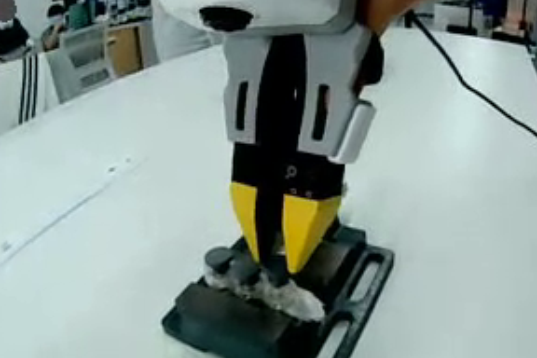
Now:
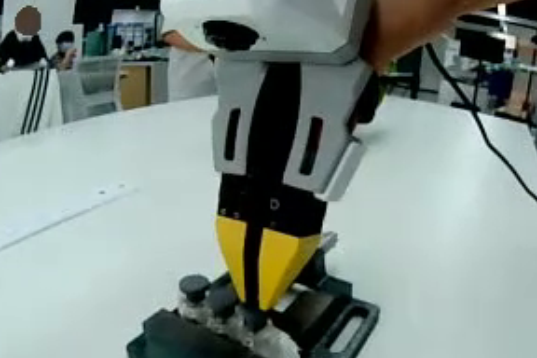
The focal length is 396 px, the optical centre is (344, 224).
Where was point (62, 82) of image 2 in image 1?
[52, 63]
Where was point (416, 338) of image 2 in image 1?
[431, 279]
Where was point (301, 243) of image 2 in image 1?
[320, 206]
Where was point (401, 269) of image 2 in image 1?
[411, 210]
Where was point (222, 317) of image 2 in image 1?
[249, 285]
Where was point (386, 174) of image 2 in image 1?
[389, 112]
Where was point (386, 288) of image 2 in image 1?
[400, 229]
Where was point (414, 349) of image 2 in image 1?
[430, 290]
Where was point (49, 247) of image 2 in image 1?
[70, 234]
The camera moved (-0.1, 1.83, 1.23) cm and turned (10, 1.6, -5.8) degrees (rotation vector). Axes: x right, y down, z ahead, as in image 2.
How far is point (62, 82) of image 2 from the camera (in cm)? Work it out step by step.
Match in image 1: (52, 63)
Lens distortion: too large to triangulate
Depth: about 88.8 cm
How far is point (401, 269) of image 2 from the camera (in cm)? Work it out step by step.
Match in image 1: (411, 210)
Lens distortion: small
Without the rotation = (411, 210) rotated by (-10, -1.6, 5.8) degrees = (398, 286)
Shift in y = 286 - 269 = 17 px
Pixels from centre = 286 - 224 = 62 px
Depth = (focal length * move down - pixels from centre * move ahead) / shift = (396 * 1.83 - 62 * 1.23) / 17 = (724.68 - 76.26) / 17 = 648.42 / 17 = 38.1 cm
